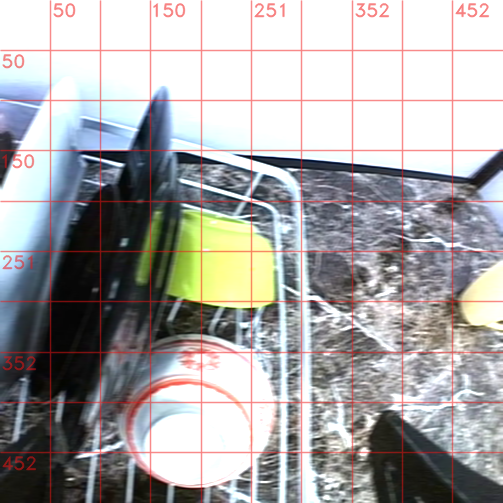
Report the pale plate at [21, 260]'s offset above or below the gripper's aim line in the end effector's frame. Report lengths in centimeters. Up by 2.8 cm
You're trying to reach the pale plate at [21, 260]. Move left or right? Left
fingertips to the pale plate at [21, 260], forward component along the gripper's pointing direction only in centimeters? ~5.0 cm
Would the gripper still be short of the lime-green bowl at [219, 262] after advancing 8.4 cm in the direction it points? Yes
